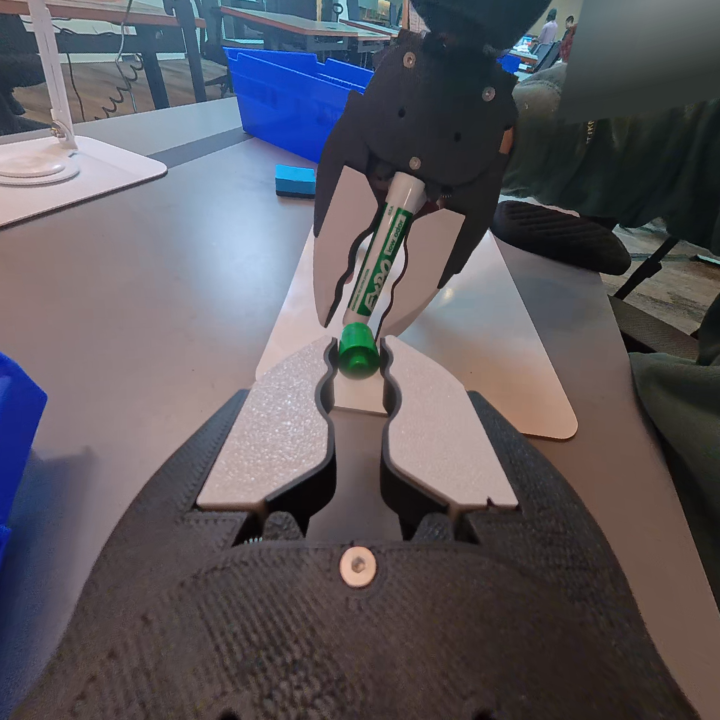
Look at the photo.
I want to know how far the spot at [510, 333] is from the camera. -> Approximately 27.4 cm.
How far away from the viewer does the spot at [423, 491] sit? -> Approximately 6.6 cm.
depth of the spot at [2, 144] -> Approximately 36.1 cm.
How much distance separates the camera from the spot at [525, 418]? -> Approximately 21.3 cm.
